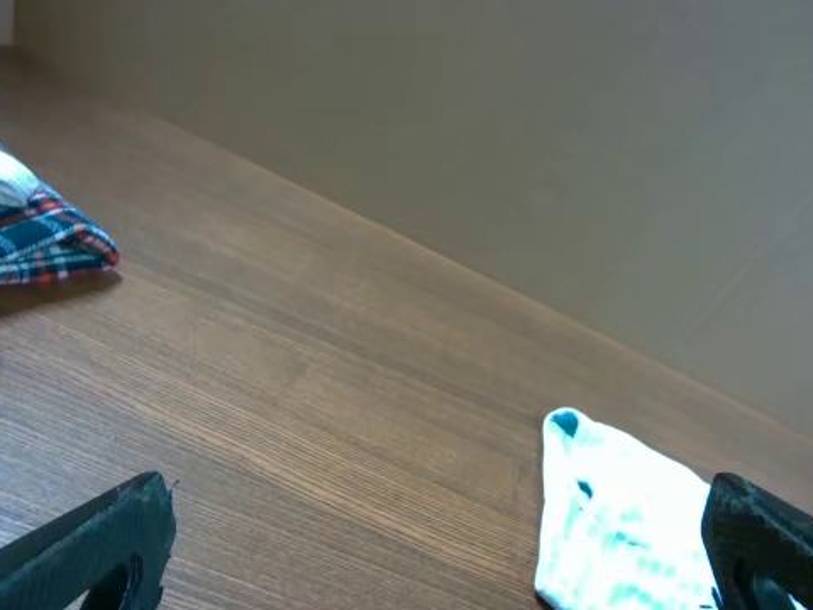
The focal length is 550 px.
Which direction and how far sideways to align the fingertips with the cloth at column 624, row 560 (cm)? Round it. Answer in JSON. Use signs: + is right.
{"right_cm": 12}
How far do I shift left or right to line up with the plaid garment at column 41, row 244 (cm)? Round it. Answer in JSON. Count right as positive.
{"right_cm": -23}
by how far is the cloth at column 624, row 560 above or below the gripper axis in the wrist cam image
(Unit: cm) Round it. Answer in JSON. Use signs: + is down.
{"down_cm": 23}
